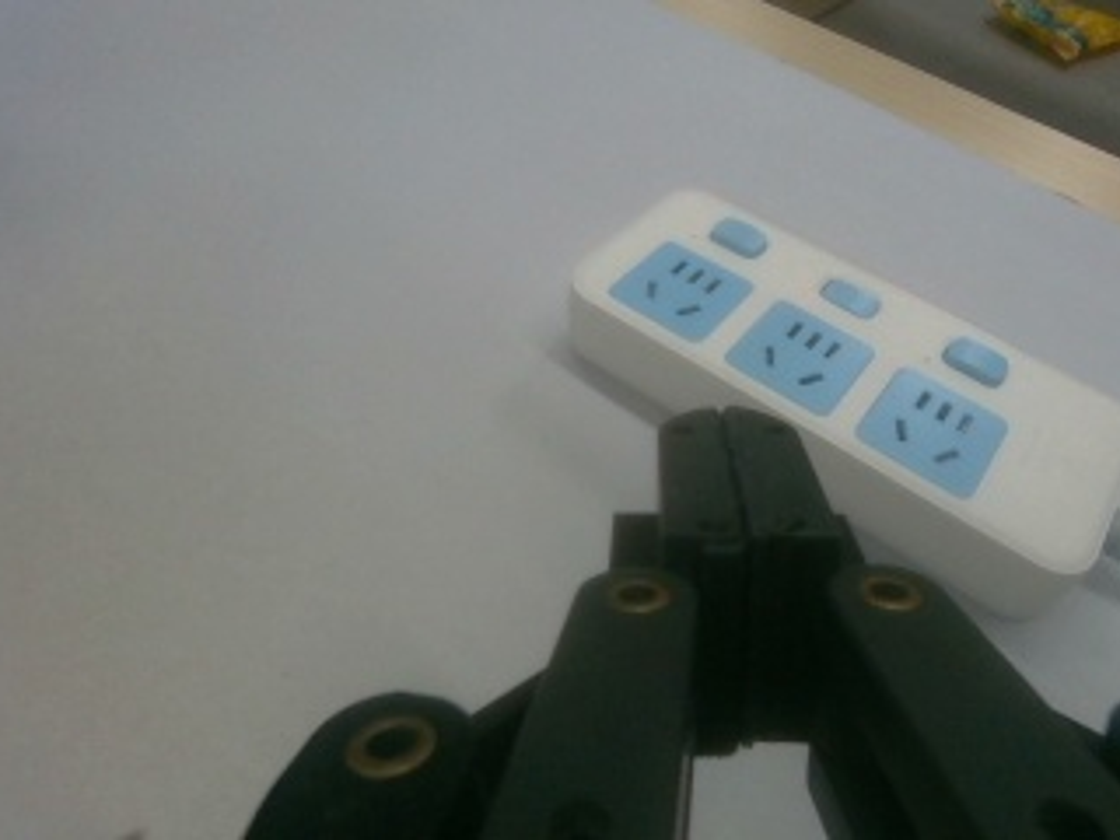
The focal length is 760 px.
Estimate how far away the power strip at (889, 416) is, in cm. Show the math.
True span ~ 16.4 cm
Edge pixels: (589, 255), (1104, 532)
Span in the image = sqrt((1104 - 589)**2 + (532 - 255)**2) = 585 px
Distance from the camera = focal length * true span / span in the image = 760 * 16.4 / 585 = 21.3 cm
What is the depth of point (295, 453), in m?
0.221
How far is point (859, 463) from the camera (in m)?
0.202
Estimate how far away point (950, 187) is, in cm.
33.5
